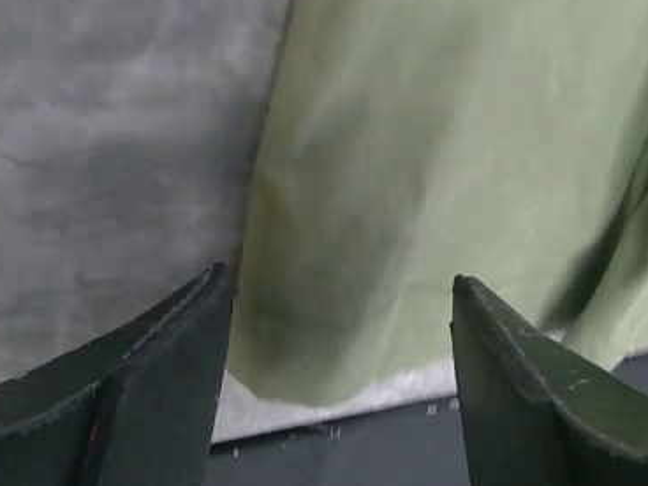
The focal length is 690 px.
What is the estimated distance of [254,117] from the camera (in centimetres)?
15.0

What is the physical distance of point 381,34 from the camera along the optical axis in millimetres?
150

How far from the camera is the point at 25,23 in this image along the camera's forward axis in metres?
0.119

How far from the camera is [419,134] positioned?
167mm

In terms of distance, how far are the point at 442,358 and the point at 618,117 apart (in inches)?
3.72

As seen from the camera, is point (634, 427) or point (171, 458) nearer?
point (634, 427)

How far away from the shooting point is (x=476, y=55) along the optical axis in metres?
0.170

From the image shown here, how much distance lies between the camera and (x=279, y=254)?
6.23 inches

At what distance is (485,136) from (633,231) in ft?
0.226

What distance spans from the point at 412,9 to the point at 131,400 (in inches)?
4.17

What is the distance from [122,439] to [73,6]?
0.249ft

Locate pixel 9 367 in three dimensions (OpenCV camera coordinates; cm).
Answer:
(-6.7, 2.6, 15.3)

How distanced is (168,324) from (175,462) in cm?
2.2

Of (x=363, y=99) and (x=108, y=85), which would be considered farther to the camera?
(x=363, y=99)

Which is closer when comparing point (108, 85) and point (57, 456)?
point (57, 456)

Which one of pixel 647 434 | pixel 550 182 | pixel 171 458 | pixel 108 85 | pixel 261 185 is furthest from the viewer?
pixel 550 182

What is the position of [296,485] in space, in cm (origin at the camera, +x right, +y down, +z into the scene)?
(-0.8, 7.6, 22.2)

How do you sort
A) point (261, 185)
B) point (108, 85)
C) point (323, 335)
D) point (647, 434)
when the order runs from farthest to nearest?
point (323, 335) > point (261, 185) > point (108, 85) > point (647, 434)

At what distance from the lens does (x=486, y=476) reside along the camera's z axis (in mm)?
109

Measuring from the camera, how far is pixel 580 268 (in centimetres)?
23.1

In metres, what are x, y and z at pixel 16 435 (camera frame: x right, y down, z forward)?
(-0.027, 0.017, 0.064)

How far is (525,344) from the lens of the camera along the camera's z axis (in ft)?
0.334

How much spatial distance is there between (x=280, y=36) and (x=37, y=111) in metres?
0.050
